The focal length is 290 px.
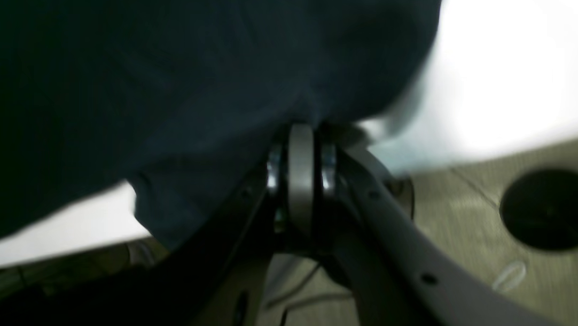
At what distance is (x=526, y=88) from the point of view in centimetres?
11.3

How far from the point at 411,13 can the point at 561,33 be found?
0.184 ft

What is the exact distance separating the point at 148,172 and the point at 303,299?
1.020 m

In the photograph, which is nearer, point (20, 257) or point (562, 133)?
point (562, 133)

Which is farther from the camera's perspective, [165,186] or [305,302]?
[305,302]

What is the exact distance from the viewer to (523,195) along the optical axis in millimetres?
696

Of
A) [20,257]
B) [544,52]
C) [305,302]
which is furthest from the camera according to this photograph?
[305,302]

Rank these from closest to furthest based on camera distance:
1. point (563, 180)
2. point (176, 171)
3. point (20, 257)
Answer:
point (176, 171), point (20, 257), point (563, 180)

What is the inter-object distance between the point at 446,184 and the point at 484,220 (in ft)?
0.458

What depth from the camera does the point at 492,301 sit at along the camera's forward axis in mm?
48

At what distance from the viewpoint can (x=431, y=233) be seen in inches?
32.52

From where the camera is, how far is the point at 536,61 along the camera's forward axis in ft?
0.359

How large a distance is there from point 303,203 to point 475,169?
821mm

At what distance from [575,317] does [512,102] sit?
1.005 metres

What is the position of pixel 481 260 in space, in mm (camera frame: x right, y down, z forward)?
(548, 276, 784)

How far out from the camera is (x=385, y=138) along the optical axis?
0.441 feet

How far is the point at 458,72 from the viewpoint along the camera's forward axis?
0.122 meters

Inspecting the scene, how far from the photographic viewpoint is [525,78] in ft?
0.368

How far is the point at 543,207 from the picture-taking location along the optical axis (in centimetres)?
68.1

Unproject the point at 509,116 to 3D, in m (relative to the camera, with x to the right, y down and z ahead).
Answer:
(0.093, -0.020, 0.118)

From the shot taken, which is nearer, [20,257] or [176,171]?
[176,171]

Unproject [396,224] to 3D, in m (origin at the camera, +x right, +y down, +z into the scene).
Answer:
(0.026, 0.015, 0.068)

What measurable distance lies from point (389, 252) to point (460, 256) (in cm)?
92.0
